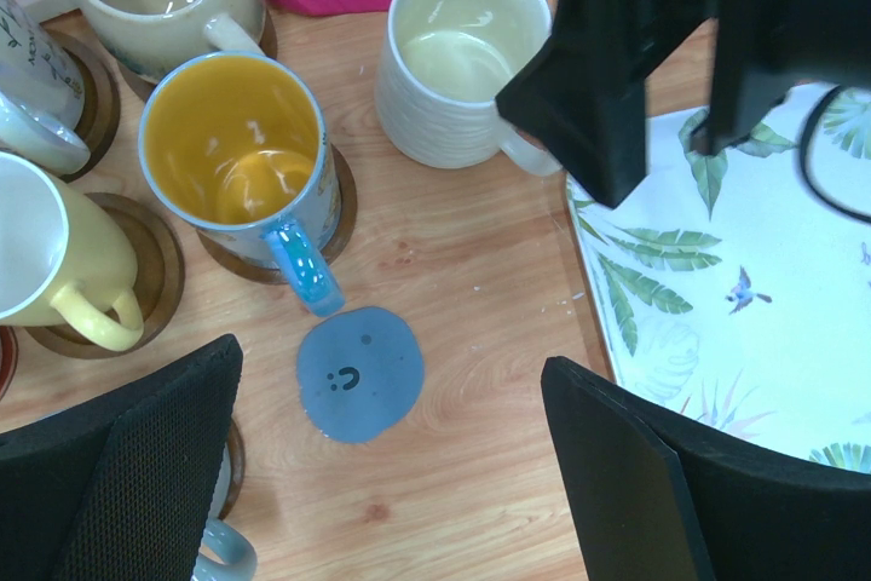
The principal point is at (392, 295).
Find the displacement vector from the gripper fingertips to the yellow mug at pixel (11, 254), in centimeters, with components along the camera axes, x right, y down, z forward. (-22.1, -4.2, 15.1)
